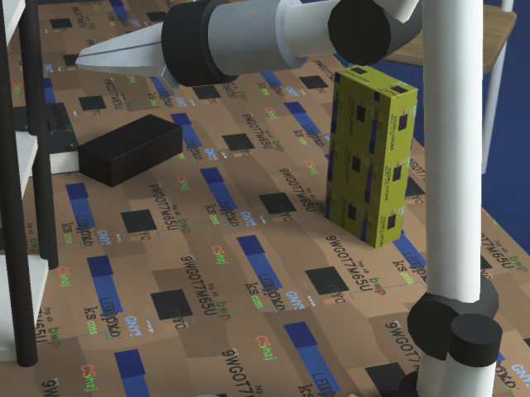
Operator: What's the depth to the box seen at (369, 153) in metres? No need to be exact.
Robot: The depth is 1.05 m.
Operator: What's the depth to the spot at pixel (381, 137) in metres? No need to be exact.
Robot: The depth is 1.03 m.
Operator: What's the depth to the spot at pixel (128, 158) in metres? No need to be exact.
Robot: The depth is 1.19 m.
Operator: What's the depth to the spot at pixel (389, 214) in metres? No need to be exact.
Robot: The depth is 1.08 m.
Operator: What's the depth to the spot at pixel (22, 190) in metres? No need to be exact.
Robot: The depth is 0.88 m.
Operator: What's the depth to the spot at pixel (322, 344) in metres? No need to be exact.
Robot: The depth is 0.94 m.
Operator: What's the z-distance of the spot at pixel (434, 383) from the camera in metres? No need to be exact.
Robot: It's 0.81 m away.
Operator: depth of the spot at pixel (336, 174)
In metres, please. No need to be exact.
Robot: Maybe 1.10 m.
